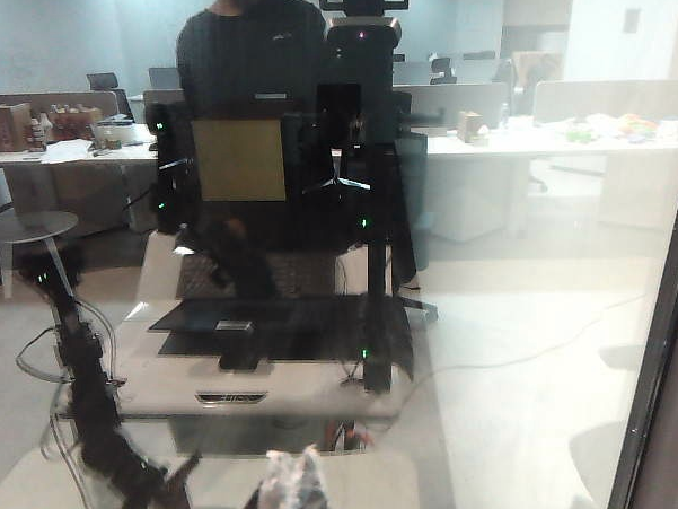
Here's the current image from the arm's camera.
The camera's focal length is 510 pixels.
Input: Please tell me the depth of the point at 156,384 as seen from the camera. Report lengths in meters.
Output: The depth is 1.111 m.
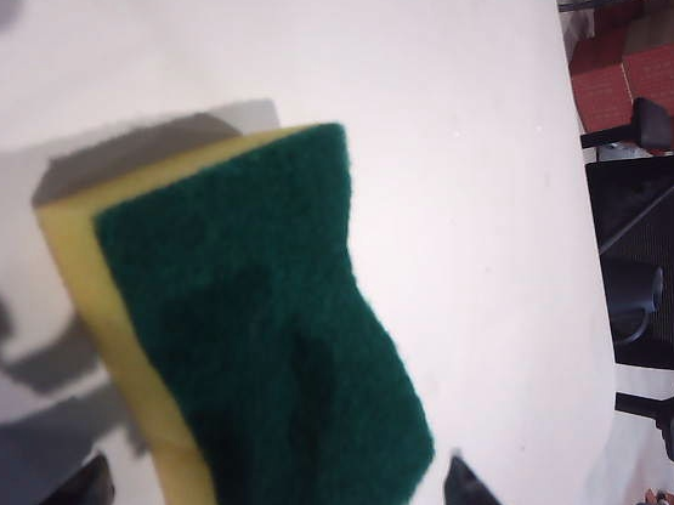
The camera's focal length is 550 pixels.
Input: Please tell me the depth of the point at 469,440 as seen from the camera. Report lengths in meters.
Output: The depth is 0.239 m.
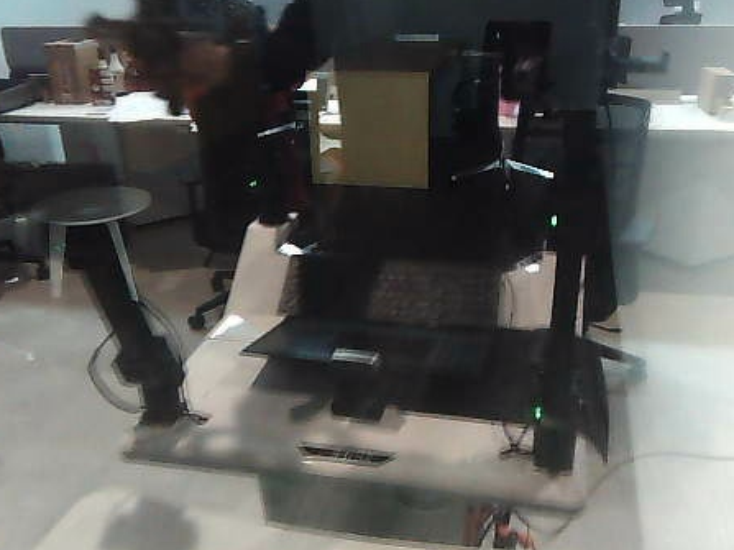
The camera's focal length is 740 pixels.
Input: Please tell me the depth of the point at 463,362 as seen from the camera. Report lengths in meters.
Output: The depth is 1.256 m.
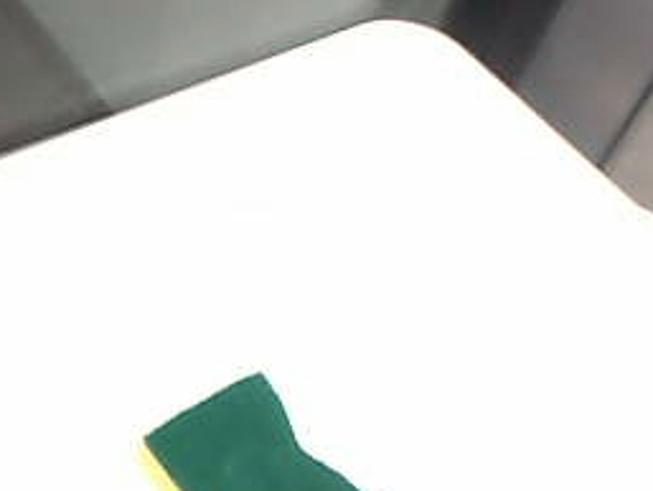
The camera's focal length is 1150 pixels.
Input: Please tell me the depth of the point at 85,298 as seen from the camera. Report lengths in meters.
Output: The depth is 0.552 m.
